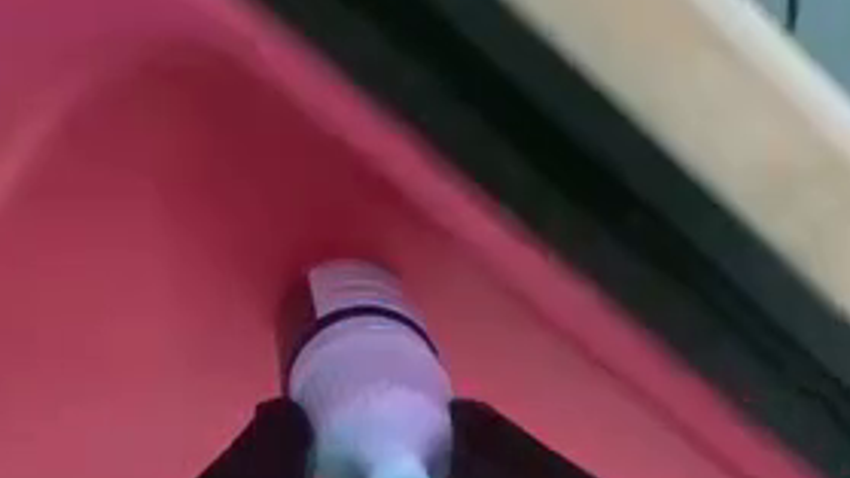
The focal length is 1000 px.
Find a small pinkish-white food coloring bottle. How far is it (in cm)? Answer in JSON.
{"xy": [367, 391], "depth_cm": 10.1}
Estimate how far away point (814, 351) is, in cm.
13.5
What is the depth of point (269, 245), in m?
0.139
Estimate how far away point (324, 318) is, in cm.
11.6
